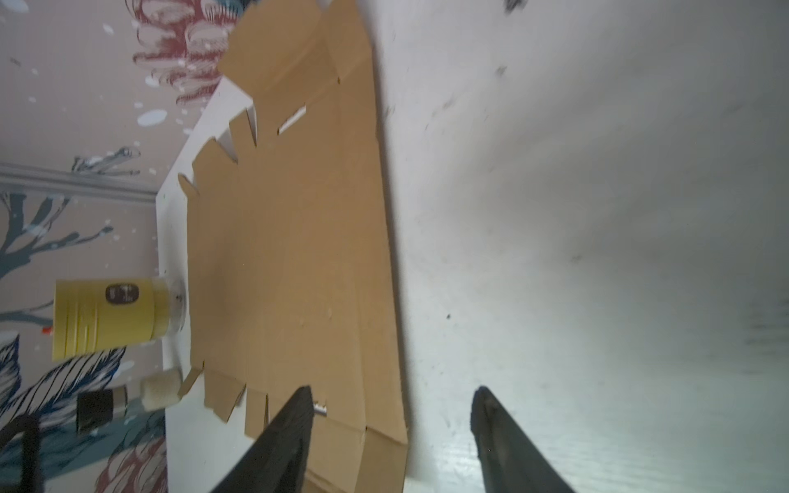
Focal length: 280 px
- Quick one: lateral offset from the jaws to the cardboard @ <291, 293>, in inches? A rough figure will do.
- From here, 4 inches to the left.
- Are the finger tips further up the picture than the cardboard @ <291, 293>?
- No.
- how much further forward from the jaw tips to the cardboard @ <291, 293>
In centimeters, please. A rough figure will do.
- 18 centimeters in the pointing direction.
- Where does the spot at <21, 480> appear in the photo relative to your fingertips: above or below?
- The spot at <21, 480> appears below the fingertips in the photo.
